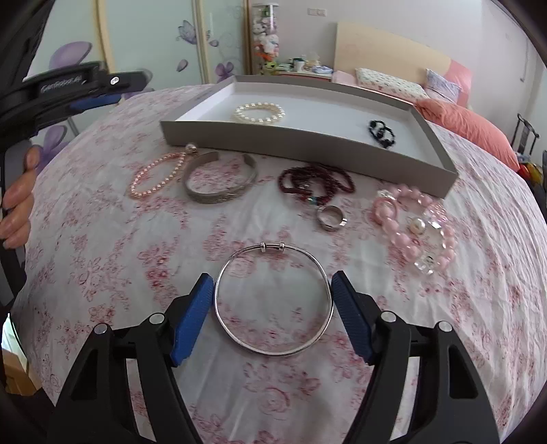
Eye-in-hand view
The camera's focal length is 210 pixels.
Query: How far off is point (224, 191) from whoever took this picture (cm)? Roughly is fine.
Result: 16 cm
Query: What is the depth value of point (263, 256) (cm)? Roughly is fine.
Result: 14 cm
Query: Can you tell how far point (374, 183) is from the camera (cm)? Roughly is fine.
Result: 18 cm
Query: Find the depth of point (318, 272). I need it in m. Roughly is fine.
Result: 0.13 m
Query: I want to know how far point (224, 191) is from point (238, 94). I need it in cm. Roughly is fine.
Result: 26 cm
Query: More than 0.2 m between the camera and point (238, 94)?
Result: Yes
